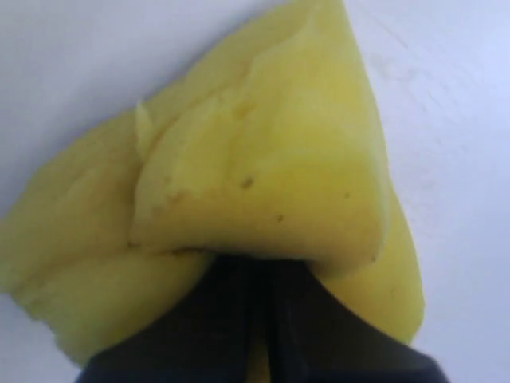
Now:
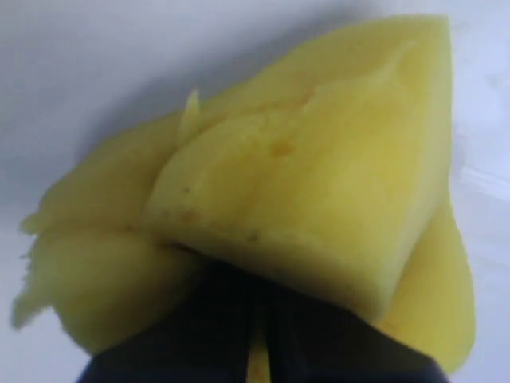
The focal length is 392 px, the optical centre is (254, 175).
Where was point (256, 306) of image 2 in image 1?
on the gripper
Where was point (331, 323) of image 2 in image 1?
on the gripper
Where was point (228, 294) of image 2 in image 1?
on the gripper
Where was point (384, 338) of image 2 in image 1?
on the gripper
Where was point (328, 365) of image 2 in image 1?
on the gripper
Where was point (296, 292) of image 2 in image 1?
on the gripper
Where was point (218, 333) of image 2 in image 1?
on the gripper
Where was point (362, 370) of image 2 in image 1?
on the gripper
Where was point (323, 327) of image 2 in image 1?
on the gripper
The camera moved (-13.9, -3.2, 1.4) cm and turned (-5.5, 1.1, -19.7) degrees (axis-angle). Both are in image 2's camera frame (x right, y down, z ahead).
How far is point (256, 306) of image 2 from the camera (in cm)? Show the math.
In image 1: it moves with the camera, so can't triangulate
Depth by eye ≈ 10.3 cm
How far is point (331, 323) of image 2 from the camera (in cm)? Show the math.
In image 1: it moves with the camera, so can't triangulate
Depth by eye ≈ 7.0 cm
